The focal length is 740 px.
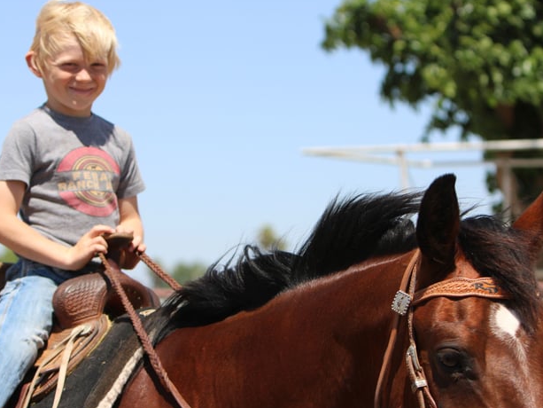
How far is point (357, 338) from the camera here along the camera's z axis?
87.6 inches

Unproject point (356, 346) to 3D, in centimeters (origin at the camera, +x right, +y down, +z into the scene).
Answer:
(26, 43, 222)

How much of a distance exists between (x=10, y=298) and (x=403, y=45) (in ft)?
28.5

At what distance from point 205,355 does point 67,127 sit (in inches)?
41.9

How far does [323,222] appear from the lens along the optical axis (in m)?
2.57

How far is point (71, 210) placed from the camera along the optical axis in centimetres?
284

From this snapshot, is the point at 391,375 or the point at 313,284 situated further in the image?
the point at 313,284

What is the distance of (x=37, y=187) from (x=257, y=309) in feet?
3.17

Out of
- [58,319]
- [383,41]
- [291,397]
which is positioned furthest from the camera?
[383,41]

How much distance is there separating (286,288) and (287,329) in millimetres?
222

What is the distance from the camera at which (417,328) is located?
6.75 ft

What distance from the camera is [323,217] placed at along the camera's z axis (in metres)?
2.58

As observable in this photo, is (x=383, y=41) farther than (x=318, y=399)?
Yes

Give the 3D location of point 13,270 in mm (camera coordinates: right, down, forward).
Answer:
(-1016, 264, 2910)

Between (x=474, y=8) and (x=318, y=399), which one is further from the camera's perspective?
(x=474, y=8)

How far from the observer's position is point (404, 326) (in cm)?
209

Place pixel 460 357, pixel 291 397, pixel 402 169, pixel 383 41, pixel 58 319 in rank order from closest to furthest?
pixel 460 357
pixel 291 397
pixel 58 319
pixel 402 169
pixel 383 41

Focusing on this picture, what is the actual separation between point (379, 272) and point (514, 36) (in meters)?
7.89

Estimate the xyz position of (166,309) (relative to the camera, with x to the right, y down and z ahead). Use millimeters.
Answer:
(-393, 395, 2754)

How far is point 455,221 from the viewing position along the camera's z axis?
210 centimetres

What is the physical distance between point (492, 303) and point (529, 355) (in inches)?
6.3

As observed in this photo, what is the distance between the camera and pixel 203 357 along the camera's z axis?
2561 millimetres

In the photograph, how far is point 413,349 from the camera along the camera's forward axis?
6.62 feet
